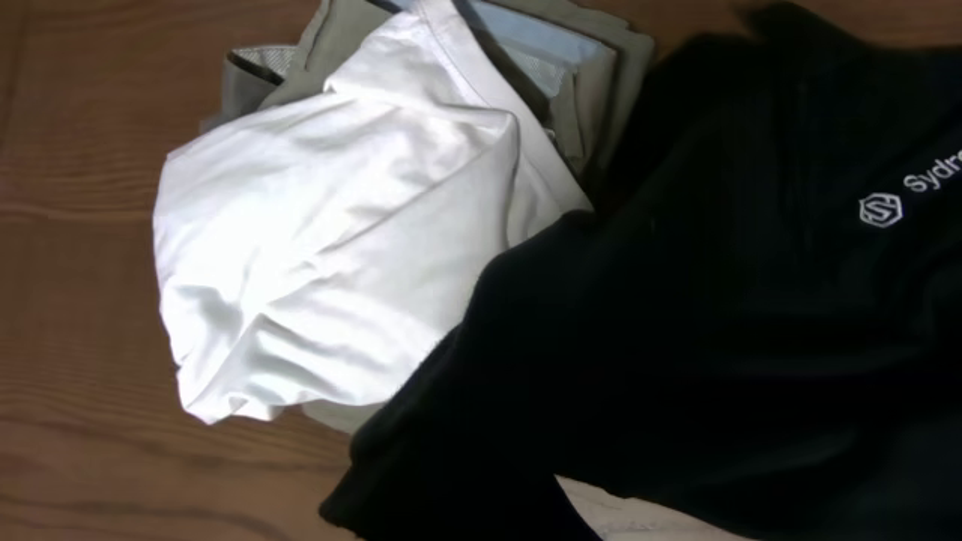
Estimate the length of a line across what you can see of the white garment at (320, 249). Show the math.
True size ≈ 23.5 cm
Endpoints: (172, 341), (534, 118)
Apparent size = √((534 − 172)² + (341 − 118)²) = 425 px
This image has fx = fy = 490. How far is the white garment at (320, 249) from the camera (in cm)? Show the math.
Depth = focal length × true size / apparent size = 490 × 23.5 / 425 = 27.1 cm
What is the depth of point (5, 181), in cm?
48.7
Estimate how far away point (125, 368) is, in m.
0.42
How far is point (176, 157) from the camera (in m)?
0.30
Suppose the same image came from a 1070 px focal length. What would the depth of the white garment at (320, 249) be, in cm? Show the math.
Depth = focal length × true size / apparent size = 1070 × 23.5 / 425 = 59.2 cm
